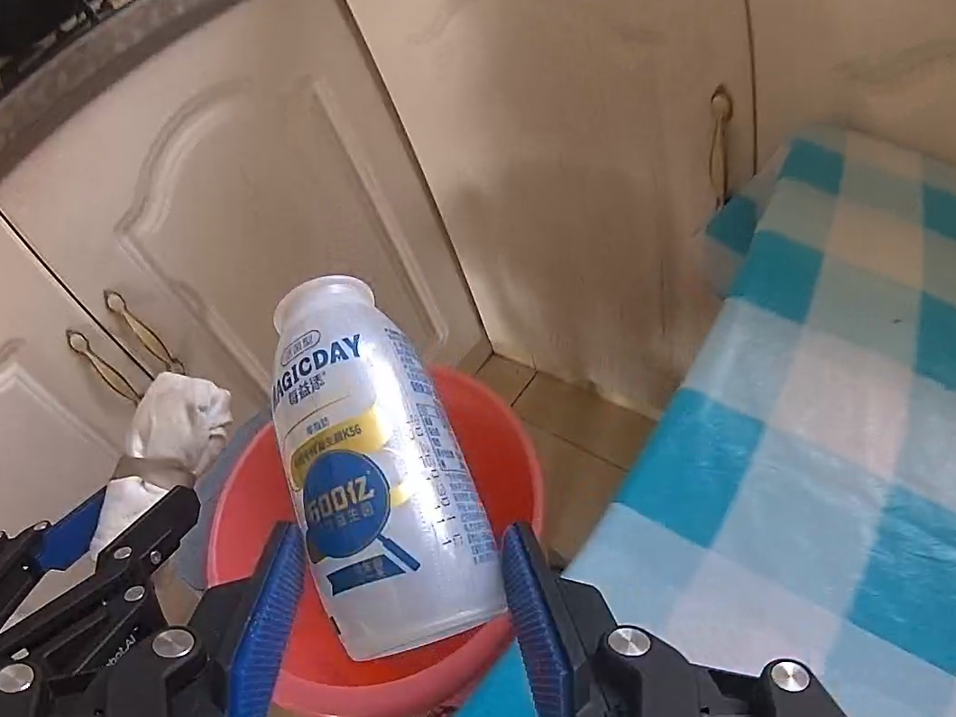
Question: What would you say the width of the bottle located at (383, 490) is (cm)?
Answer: about 3.8 centimetres

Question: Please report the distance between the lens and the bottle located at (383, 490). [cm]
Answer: about 11.2 centimetres

